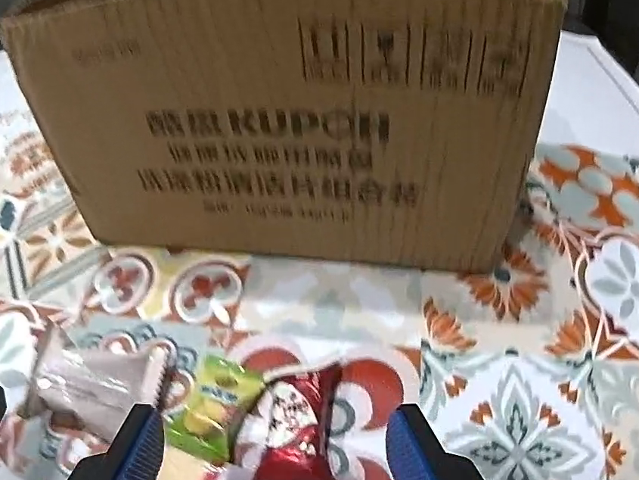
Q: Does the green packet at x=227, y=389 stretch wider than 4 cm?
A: No
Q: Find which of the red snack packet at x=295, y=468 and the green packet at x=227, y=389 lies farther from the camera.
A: The green packet
